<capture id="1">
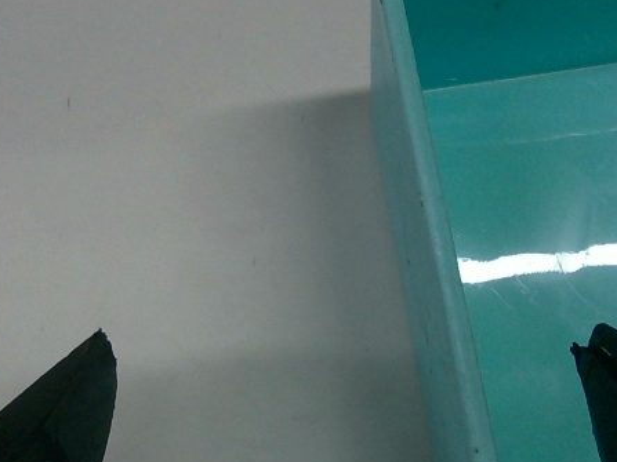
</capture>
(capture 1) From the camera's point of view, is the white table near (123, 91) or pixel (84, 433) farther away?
white table near (123, 91)

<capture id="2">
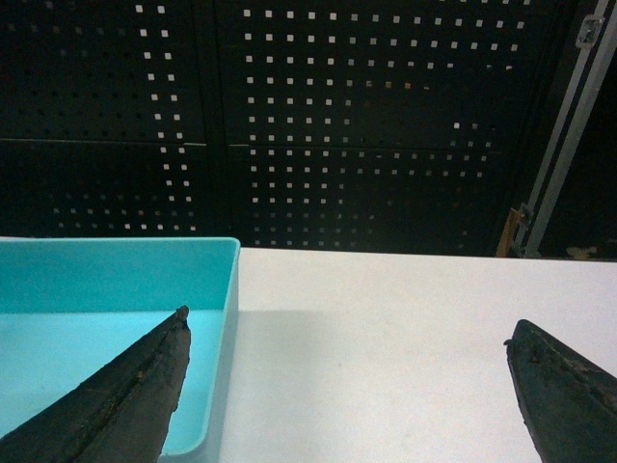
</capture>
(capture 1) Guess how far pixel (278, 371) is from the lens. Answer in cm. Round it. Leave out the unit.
17

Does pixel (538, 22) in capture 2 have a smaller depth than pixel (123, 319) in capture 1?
No.

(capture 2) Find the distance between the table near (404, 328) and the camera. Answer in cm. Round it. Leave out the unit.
45

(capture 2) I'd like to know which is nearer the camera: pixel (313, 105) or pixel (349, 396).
pixel (349, 396)

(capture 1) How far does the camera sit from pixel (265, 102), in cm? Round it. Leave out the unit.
20

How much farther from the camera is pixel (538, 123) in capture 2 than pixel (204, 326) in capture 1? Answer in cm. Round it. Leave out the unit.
53

